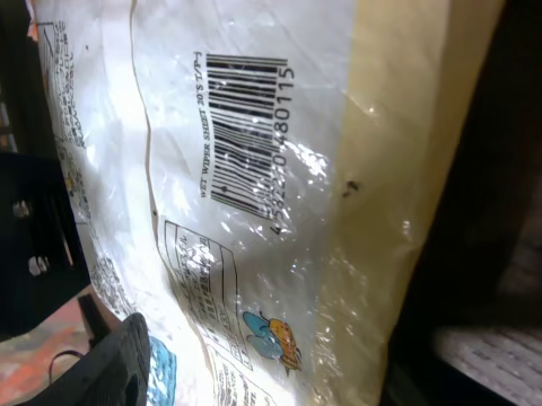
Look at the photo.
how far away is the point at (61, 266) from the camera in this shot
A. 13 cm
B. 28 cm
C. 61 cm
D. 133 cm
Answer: A.
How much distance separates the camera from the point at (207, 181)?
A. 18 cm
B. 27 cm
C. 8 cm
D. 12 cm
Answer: C.
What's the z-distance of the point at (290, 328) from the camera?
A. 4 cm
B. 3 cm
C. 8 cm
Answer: C.
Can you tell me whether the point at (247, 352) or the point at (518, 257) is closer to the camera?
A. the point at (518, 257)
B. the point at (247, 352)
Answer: A.
